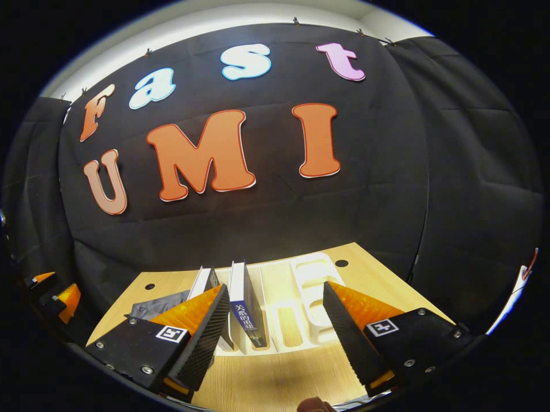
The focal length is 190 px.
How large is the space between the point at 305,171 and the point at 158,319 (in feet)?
2.113

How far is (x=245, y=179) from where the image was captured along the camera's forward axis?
62.9cm

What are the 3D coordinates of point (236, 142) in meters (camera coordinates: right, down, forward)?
(-0.126, -0.241, 0.574)

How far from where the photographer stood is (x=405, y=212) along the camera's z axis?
77.0cm

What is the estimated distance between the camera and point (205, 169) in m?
0.594

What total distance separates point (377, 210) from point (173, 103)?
0.976 meters

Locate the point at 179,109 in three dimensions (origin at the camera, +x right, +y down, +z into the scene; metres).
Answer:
(-0.330, -0.388, 0.494)

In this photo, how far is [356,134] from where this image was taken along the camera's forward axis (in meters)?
0.623

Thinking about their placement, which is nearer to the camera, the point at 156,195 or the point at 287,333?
the point at 287,333

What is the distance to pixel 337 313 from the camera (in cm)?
9.9

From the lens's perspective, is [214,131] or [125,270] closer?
[214,131]

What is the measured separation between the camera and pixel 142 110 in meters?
0.465

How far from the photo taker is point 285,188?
26.17 inches

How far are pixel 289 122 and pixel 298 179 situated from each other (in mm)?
235

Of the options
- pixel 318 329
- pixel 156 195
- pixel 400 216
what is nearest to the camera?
pixel 318 329

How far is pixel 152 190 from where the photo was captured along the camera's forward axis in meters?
0.594

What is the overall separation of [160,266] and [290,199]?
708mm

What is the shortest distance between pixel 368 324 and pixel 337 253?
0.744m

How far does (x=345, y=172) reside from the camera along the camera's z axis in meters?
0.675

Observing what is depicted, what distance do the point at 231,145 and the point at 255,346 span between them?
2.227 ft

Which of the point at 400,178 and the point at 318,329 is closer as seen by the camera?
the point at 318,329

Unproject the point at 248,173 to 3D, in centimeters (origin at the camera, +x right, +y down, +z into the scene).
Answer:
(-9.1, -12.9, 62.1)

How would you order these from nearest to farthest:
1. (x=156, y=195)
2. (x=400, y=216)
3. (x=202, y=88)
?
(x=202, y=88) < (x=156, y=195) < (x=400, y=216)
